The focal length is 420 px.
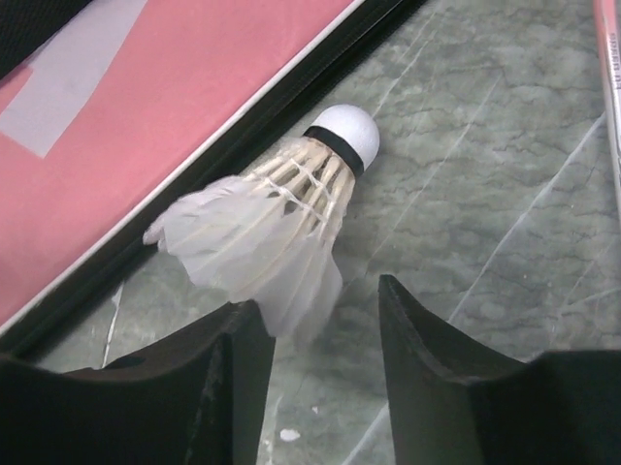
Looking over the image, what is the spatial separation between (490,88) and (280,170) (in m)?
0.10

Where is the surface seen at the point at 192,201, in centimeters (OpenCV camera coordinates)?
(-3.5, -0.9, 12.8)

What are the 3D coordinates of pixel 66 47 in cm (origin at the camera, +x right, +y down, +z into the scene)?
(-9.6, -7.3, 17.3)

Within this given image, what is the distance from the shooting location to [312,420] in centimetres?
17.5

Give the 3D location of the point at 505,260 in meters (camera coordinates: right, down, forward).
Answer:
(0.079, 0.011, 0.165)

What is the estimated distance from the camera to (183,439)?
0.06m

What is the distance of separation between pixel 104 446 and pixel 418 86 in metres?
0.16

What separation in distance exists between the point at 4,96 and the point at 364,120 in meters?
0.14

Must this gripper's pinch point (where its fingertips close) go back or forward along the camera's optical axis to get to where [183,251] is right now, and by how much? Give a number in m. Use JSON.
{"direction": "back", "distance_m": 0.027}

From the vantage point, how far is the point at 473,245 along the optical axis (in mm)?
167

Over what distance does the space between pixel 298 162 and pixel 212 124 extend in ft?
0.16

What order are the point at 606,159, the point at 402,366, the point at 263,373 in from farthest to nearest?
the point at 606,159, the point at 263,373, the point at 402,366

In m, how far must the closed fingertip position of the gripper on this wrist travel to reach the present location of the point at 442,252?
0.05

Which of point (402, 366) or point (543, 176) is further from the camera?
point (543, 176)

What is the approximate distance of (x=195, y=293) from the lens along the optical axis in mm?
181

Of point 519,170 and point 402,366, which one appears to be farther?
point 519,170

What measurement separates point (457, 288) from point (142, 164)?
13.5cm

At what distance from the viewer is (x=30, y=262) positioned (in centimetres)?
17.4

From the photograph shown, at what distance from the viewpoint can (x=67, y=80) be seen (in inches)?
6.81

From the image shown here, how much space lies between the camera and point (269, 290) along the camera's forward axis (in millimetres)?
127

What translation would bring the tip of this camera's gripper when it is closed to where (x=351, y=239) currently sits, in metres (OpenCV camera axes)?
(0.011, -0.015, 0.023)

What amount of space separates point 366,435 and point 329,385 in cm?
2.6

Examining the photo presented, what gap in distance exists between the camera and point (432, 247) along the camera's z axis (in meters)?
0.17

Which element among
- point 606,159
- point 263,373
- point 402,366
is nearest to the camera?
point 402,366

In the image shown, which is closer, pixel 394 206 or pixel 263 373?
pixel 263 373

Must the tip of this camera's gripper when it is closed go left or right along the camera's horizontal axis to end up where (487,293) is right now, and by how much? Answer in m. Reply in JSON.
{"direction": "right", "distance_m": 0.066}

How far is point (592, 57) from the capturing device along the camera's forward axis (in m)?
0.16
